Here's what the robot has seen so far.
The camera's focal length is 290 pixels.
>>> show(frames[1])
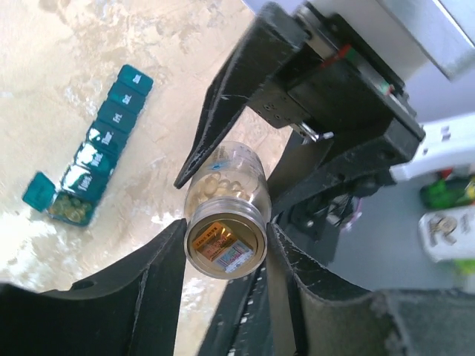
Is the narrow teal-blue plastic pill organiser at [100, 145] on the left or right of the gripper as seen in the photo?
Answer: Left.
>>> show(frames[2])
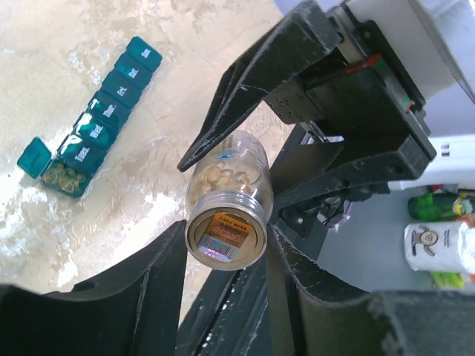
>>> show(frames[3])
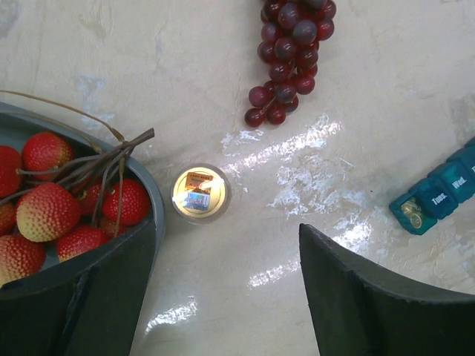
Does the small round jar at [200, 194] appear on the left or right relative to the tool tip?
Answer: Left.
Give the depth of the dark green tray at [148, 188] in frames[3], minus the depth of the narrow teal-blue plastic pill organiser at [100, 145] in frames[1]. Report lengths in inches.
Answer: -3.2 inches.
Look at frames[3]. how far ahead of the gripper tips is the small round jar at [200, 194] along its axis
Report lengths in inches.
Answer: 1.8 inches.
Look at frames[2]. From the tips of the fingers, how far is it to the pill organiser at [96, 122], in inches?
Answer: 8.8 inches.
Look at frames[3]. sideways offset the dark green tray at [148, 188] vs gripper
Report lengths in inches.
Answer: Left: 2.6 inches.
